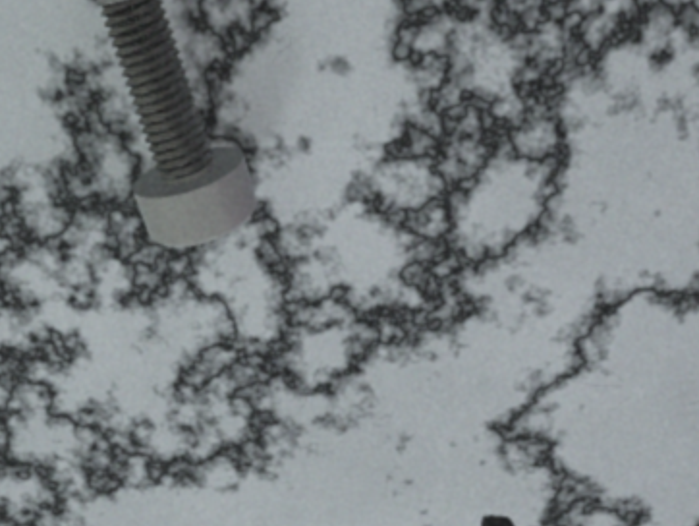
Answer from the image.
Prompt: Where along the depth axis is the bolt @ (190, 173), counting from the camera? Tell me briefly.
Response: Its depth is about 22.6 cm.

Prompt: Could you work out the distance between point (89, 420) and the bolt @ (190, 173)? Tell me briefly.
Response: Around 10.4 cm.

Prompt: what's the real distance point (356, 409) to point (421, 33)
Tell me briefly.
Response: It's about 12.0 cm.

